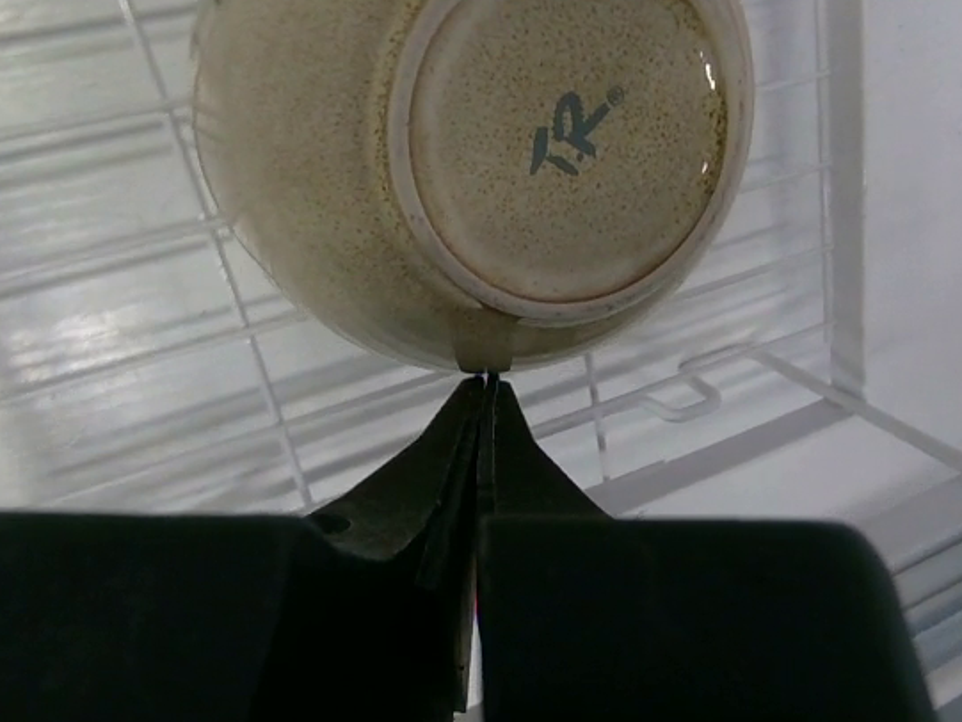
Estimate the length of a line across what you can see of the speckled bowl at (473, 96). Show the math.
Physical size ≈ 9.5 cm
Edge pixels: (196, 128), (749, 128)
Size in the image = 749 - 196 = 553 px
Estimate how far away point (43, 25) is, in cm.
16.7
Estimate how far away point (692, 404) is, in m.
0.28
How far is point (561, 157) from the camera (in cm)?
11.2
